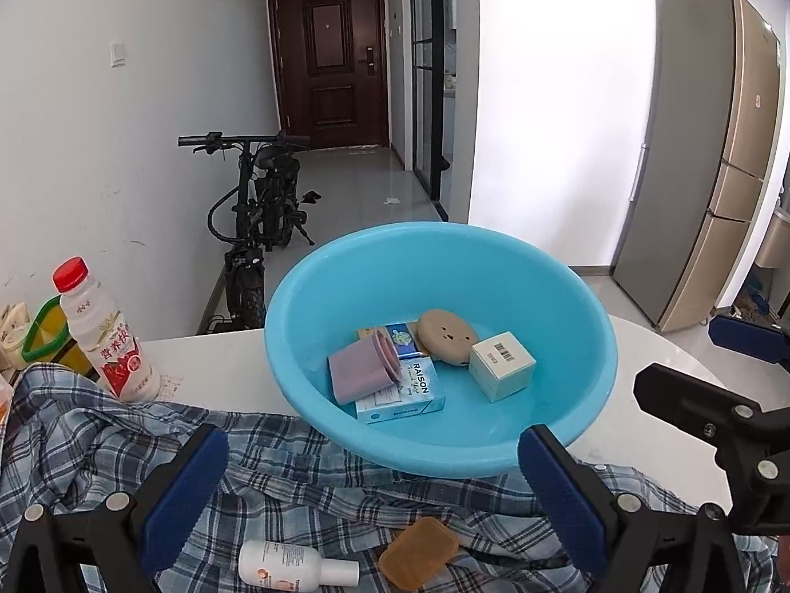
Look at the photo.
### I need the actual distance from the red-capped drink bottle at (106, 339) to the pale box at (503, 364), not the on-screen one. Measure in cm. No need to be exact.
41cm

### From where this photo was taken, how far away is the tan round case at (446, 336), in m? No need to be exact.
0.38m

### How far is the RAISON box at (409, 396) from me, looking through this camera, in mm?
331mm

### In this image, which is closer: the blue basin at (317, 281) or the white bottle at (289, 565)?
the white bottle

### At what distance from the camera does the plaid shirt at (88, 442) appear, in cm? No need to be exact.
24cm

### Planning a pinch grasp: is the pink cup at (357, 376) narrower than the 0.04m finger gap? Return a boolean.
false

